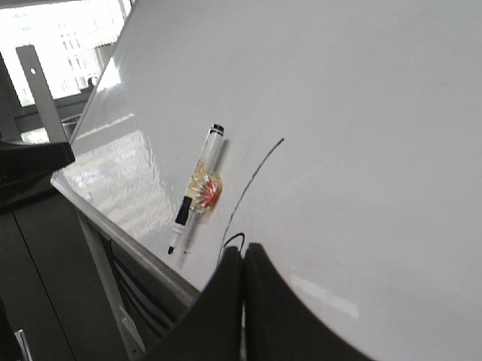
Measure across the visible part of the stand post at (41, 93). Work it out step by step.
Actual span: about 3.4 cm
Endpoints: (33, 97), (50, 91)
Span in pixels = sqrt((50 - 33)^2 + (97 - 91)^2) = 18 px
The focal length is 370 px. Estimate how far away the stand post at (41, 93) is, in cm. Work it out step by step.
Distance from the camera = focal length * actual span / span in pixels = 370 * 3.4 / 18 = 69.9 cm
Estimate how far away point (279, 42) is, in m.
0.409
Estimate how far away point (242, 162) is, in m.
0.384
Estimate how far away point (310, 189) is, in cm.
30.4
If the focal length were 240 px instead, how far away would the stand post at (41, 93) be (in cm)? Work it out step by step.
Distance from the camera = focal length * actual span / span in pixels = 240 * 3.4 / 18 = 45.3 cm
